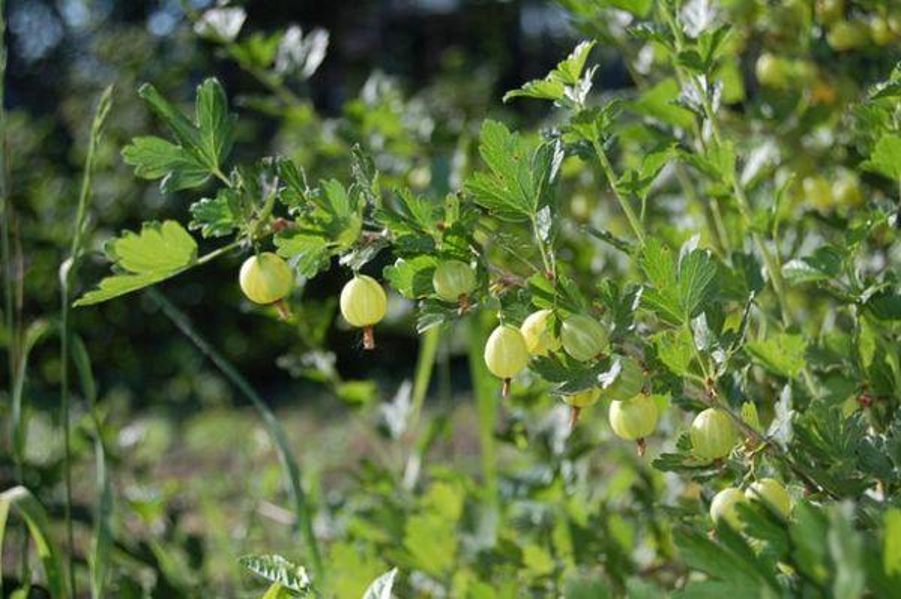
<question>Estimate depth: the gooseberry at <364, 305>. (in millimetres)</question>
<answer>~602 mm.</answer>
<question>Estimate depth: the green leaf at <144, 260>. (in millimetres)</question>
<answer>~602 mm.</answer>
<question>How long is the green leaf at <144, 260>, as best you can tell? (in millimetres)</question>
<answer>~44 mm.</answer>
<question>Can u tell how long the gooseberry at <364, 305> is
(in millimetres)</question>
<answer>~25 mm.</answer>
